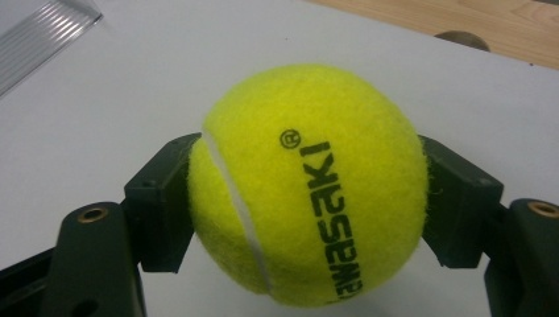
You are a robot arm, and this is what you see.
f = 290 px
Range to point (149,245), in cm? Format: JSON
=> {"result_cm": 7.1}
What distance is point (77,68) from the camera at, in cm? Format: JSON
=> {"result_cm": 28.3}
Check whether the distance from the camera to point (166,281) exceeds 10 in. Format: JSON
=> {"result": false}
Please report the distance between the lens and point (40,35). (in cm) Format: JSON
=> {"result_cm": 31.5}
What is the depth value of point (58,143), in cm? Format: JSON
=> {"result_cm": 23.9}
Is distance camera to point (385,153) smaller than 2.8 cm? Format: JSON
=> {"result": false}
